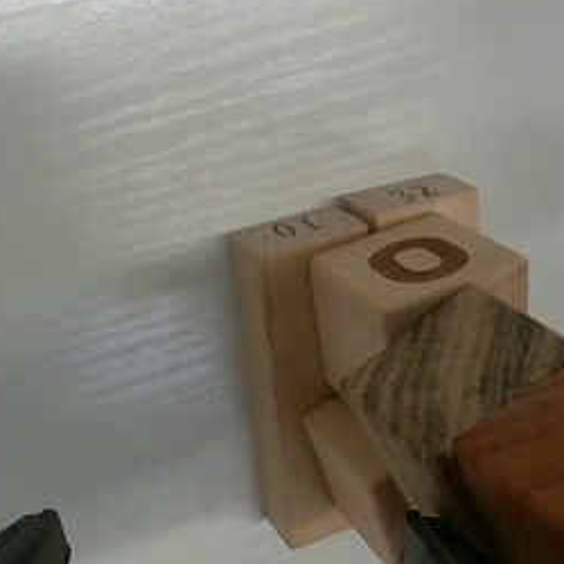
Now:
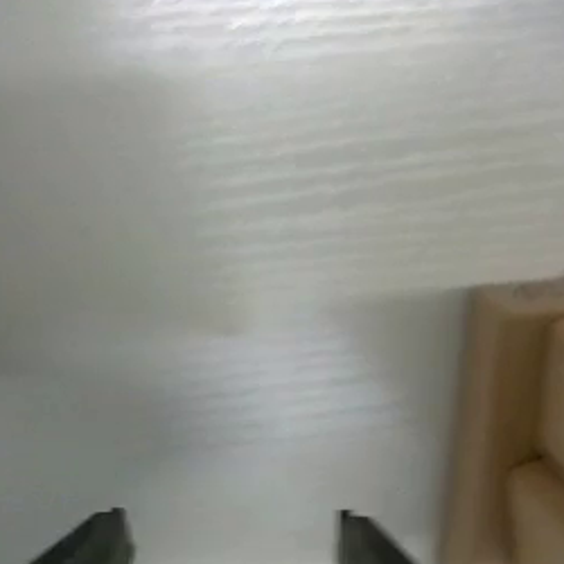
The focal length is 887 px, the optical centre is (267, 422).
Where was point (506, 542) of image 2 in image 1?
[321, 484]
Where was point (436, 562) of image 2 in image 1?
[261, 516]
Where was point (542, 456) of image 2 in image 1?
[335, 395]
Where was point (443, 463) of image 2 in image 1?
[243, 417]
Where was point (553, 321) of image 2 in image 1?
[310, 258]
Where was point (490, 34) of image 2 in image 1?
out of view
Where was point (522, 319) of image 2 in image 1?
[278, 261]
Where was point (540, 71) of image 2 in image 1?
out of view
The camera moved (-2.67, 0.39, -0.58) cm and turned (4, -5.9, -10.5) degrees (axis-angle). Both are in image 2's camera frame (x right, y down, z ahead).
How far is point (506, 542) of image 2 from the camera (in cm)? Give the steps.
Match in image 1: (321, 484)
Lens distortion: small
With the camera's turn undone = (321, 484) rotated by (-4, 5.9, 10.5) degrees = (396, 565)
Shift in x = 396 - 506 = -110 px
Pixels from centre = 396 - 267 = 129 px
Depth = (focal length × move right - pixels from centre × move ahead) / shift = (887 × (-2.67) - 129 × (-0.58)) / (-110) = (-2368.29 - (-74.82)) / (-110) = -2293.47 / (-110) = 20.8 cm
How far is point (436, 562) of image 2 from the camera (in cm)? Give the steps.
Match in image 1: (261, 516)
Lens distortion: small
With the camera's turn undone = (261, 516) rotated by (-4, 5.9, 10.5) degrees = (329, 585)
Shift in x = 329 - 436 = -107 px
Pixels from centre = 329 - 267 = 62 px
Depth = (focal length × move right - pixels from centre × move ahead) / shift = (887 × (-2.67) - 62 × (-0.58)) / (-107) = (-2368.29 - (-35.96)) / (-107) = -2332.33 / (-107) = 21.8 cm
